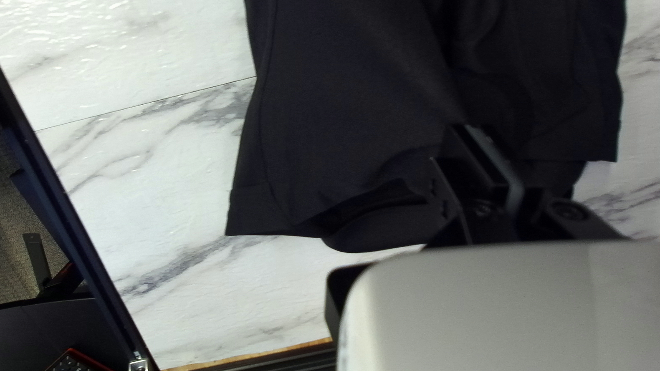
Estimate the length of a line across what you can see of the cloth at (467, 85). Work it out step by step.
Real size ≈ 26.2 cm
Opposite edges: (255, 85), (618, 85)
Size in pixels = 618 − 255 = 363 px
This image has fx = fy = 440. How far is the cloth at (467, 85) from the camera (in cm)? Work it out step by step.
Distance from the camera = focal length × real size ÷ size in pixels = 440 × 26.2 ÷ 363 = 31.8 cm
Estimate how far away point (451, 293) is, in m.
0.069
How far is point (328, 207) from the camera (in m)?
0.310
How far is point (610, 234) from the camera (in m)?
0.101
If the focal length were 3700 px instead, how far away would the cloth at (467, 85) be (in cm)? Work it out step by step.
Distance from the camera = focal length × real size ÷ size in pixels = 3700 × 26.2 ÷ 363 = 267.1 cm
